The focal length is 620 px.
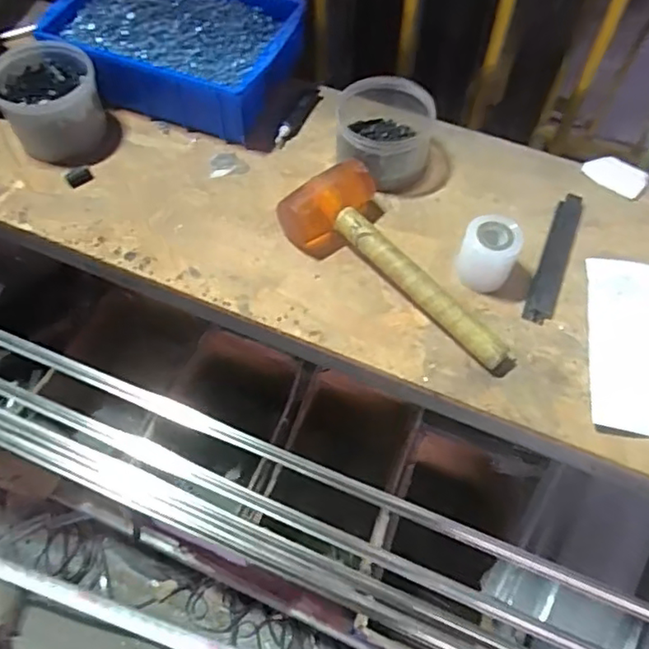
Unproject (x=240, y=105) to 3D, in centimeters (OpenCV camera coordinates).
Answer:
(-10.3, -26.7, 75.6)

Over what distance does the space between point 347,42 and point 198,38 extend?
0.451 metres

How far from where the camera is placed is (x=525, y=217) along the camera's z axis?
2.386 feet

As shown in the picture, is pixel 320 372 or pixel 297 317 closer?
pixel 297 317

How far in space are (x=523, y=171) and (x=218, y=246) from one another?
38.5 centimetres

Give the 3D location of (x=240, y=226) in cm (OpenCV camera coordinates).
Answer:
(-9.8, -11.3, 71.8)

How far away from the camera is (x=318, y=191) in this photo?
2.250 feet

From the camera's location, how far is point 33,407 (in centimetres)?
61.7

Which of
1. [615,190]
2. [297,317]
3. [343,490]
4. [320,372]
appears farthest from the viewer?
[320,372]

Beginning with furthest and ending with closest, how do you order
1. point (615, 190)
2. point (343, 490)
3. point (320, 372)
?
1. point (320, 372)
2. point (615, 190)
3. point (343, 490)

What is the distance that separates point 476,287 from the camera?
66.7 cm

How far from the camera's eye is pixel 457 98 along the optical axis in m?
1.056

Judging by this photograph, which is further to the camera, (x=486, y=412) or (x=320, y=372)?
(x=320, y=372)

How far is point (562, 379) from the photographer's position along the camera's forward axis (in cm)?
62.3

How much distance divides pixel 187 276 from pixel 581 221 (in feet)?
1.507

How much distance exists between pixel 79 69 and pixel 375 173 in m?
0.389

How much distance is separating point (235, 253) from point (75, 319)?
0.808 metres

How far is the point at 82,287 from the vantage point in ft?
4.438

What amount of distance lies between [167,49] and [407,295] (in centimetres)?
46.5

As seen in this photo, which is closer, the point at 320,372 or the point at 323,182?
the point at 323,182

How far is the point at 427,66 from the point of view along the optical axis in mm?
1018

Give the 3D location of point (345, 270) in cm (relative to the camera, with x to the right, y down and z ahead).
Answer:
(2.3, -6.0, 68.9)

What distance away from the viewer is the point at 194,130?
81.8 centimetres
